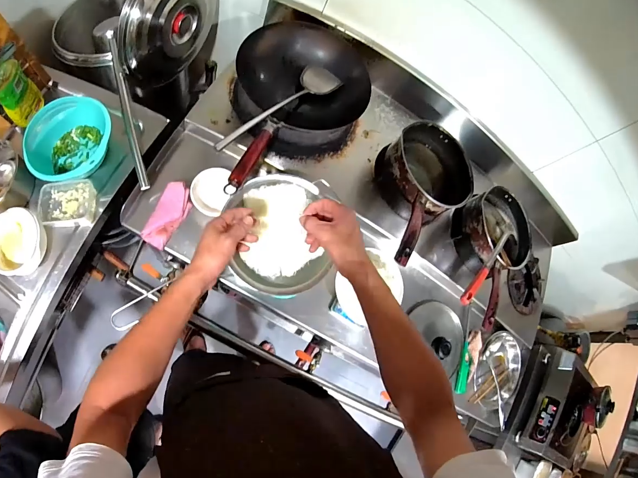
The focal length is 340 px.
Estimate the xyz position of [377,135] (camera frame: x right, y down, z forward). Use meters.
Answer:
(0.169, -0.287, 0.892)

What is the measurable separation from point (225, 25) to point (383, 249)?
863 millimetres

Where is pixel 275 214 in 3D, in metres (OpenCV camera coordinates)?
(-0.089, -0.052, 0.695)

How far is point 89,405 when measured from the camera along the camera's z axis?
0.282 meters

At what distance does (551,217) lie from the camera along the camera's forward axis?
1132 mm

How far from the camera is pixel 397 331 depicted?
17.13 inches

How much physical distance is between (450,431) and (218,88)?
0.867 metres

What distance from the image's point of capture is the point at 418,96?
957 millimetres

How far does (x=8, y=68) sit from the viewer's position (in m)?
0.402

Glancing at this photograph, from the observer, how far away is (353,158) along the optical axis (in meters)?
0.850

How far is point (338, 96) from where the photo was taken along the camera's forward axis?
811 mm

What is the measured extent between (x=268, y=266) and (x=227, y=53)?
0.821m

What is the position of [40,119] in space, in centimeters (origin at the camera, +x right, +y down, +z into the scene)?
(-61.2, -30.7, 53.7)

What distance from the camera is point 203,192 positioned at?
703mm

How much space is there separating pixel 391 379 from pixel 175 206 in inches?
22.31

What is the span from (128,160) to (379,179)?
62.3cm

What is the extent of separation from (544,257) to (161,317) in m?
1.261

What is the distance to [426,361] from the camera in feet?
1.322
